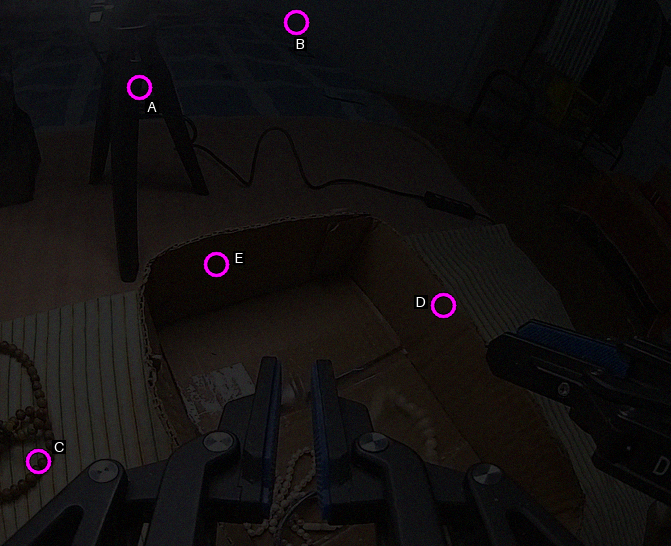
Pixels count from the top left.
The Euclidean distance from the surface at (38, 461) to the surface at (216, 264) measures 16.1 centimeters.
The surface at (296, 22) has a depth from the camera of 131.4 centimeters.
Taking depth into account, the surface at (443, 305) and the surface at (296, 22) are 154.3 centimeters apart.
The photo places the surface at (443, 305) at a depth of 23.6 centimeters.
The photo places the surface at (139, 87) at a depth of 19.5 centimeters.
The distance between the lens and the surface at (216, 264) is 21.1 centimeters.
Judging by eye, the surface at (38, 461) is 13.4 centimeters from the camera.
